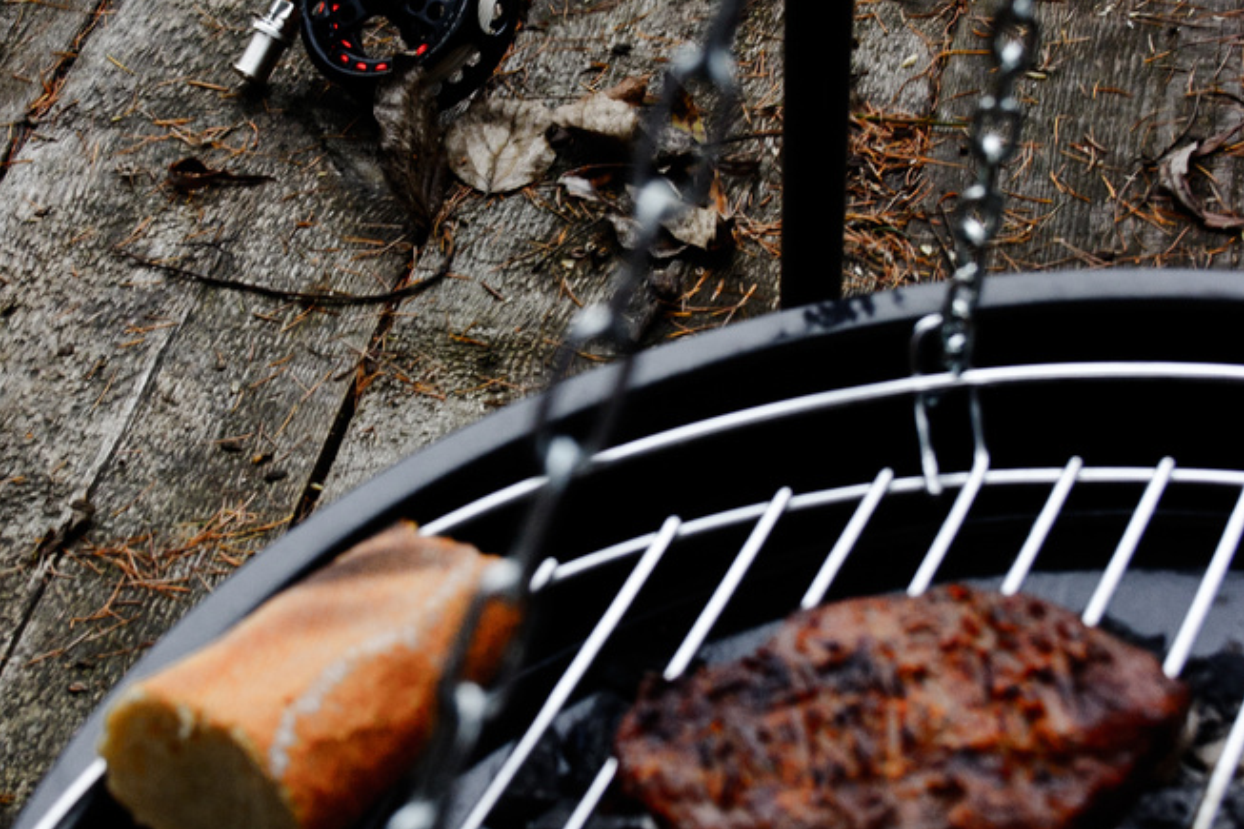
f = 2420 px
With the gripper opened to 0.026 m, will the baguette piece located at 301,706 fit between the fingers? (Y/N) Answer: N.
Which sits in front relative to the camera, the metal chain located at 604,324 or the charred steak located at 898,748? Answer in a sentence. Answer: The metal chain is nearer the lens.
